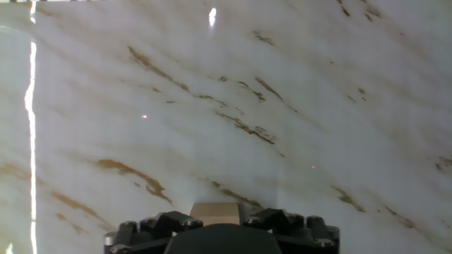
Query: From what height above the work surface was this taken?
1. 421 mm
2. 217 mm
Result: 1. 421 mm
